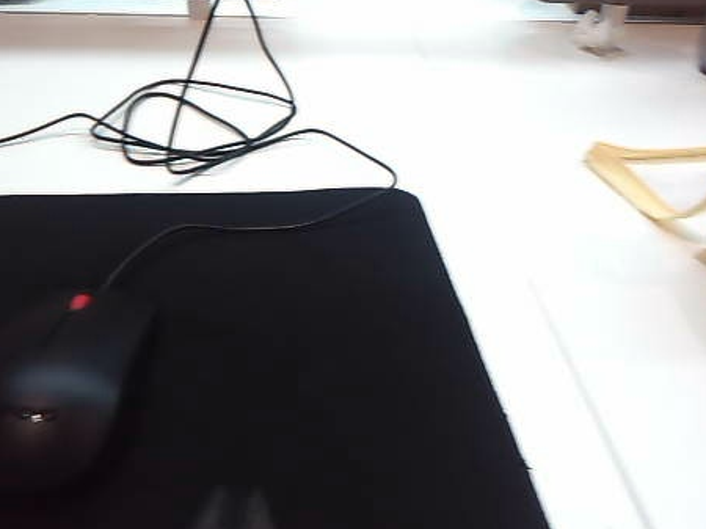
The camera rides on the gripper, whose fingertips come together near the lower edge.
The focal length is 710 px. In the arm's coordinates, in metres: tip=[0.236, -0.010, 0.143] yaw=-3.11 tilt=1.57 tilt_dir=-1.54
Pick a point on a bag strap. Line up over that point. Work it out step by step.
Bag strap: pixel (639, 186)
Where the gripper would land: below the picture
Offset right in the picture: about 0.209 m
Offset up in the picture: about 0.331 m
Picture right, in the arm's axes = (cos(yaw), sin(yaw)) = (cos(-3.11), sin(-3.11)) = (-1.000, -0.032)
Picture up, in the arm's axes = (-sin(yaw), cos(yaw)) = (0.032, -1.000)
Move = offset right * picture right + offset up * picture up = 0.209 * (-1.000, -0.032) + 0.331 * (0.032, -1.000) = (-0.198, -0.338) m
Target = tip + move = (0.236, -0.010) + (-0.198, -0.338) = (0.038, -0.348) m
Length of the move = sqrt((-0.198)^2 + (-0.338)^2) = 0.392 m
Lined up already (within 0.02 m)? 0.392 >= 0.02, so no
